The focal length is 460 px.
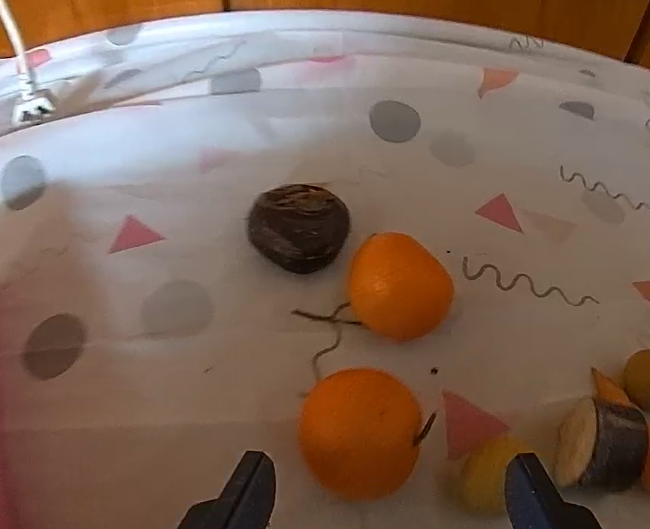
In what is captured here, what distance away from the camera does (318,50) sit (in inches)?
12.10

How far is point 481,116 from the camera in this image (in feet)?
0.878

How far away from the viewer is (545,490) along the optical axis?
0.081m

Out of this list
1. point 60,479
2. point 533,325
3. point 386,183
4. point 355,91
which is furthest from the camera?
point 355,91

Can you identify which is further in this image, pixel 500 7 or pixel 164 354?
pixel 500 7

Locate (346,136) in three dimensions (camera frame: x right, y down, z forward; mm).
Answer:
(11, -73, 256)

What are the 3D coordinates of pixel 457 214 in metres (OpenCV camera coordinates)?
(0.065, -0.026, 0.224)

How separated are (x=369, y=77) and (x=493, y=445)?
0.708 feet

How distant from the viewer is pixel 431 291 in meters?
0.156

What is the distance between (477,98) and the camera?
0.877ft

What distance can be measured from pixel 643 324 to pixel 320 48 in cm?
27.1

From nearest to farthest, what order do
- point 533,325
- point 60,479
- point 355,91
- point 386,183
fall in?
point 60,479, point 533,325, point 386,183, point 355,91

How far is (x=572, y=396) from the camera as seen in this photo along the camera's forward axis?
6.17 inches

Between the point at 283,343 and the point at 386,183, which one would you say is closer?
the point at 283,343

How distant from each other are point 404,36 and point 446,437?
1.014 ft

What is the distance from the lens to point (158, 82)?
297 millimetres

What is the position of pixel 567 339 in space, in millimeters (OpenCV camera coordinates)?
(102, 30, 175)

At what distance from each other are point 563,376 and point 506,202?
0.344ft

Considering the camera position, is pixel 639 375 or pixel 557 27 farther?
pixel 557 27

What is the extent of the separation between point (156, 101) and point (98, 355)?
147 millimetres

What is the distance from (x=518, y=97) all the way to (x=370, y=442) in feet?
0.806

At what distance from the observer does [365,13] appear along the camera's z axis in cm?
33.8

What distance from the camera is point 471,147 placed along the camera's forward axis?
0.260 m
